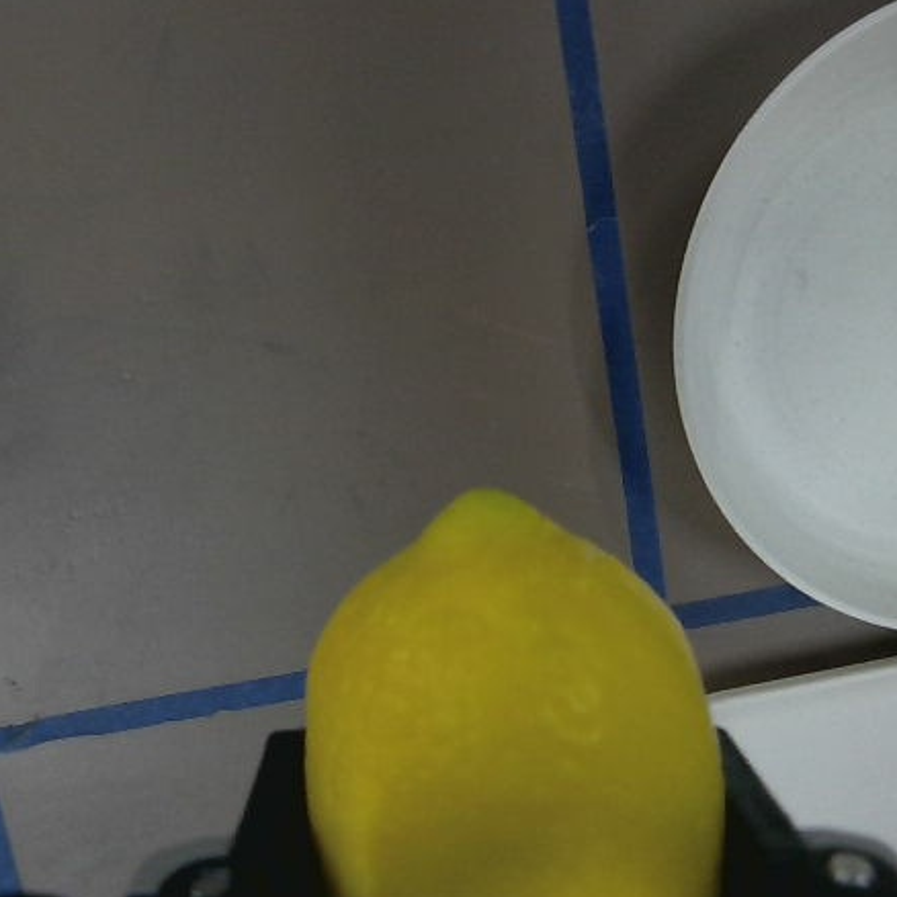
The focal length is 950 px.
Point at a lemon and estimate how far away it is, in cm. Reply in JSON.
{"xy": [515, 771], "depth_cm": 12.4}
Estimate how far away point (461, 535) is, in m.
0.151
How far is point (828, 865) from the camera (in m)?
0.110
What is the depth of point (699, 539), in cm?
32.5
